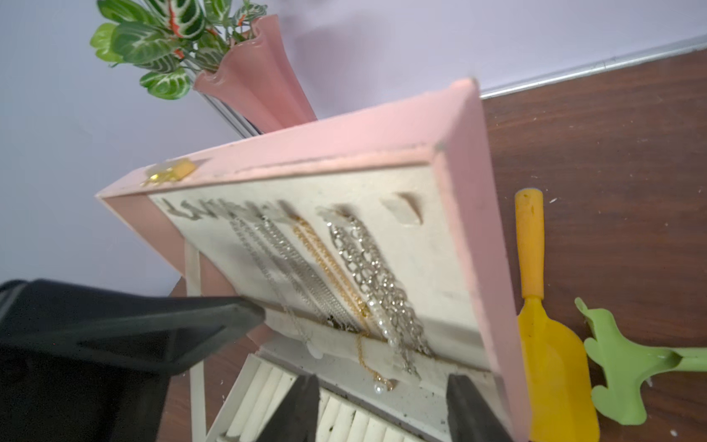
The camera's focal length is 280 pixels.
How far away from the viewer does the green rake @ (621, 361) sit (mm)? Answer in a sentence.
From the viewpoint of this photo, the green rake @ (621, 361) is 186 mm away.

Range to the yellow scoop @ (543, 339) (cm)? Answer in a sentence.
The estimated depth of the yellow scoop @ (543, 339) from the camera is 22 cm.

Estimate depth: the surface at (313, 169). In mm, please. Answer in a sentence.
The camera is separated from the surface at (313, 169) by 74 mm.

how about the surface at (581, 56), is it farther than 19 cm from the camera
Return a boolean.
True

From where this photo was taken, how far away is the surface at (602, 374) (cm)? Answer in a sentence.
Along the camera's viewing axis, the surface at (602, 374) is 19 cm out.

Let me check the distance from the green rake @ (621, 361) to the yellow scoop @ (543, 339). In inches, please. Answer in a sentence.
The estimated distance from the yellow scoop @ (543, 339) to the green rake @ (621, 361) is 2 in.

